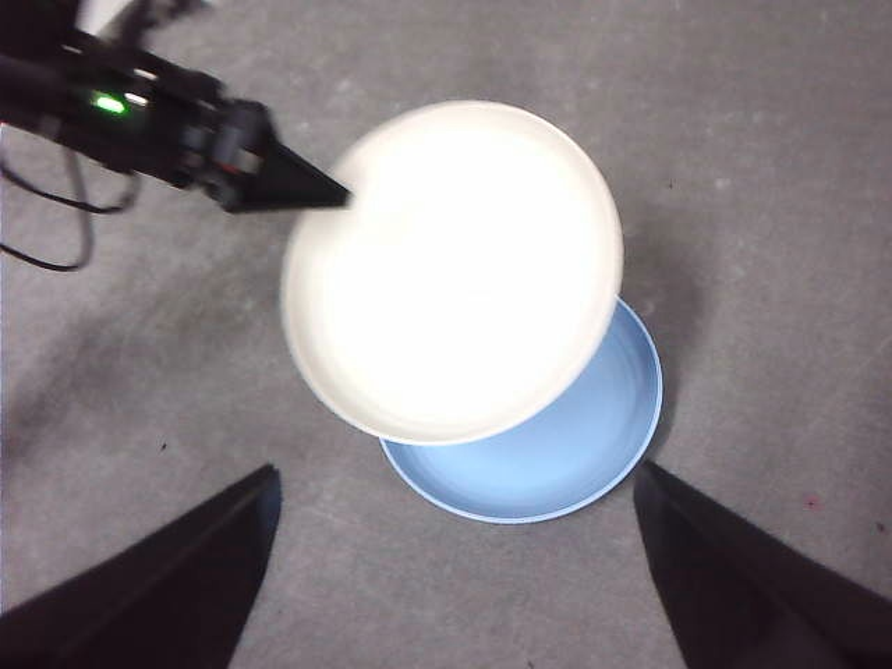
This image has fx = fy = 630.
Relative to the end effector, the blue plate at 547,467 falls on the right.
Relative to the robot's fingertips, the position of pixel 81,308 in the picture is higher.
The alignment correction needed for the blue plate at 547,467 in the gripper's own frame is 5.9 cm right and 16.2 cm down.
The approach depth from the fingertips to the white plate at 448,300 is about 25.1 cm.
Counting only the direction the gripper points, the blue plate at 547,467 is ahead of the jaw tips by 25.2 cm.
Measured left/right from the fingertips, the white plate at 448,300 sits 0.6 cm left.
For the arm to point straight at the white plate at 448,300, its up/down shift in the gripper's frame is 4.5 cm down.
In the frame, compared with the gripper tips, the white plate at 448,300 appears higher.
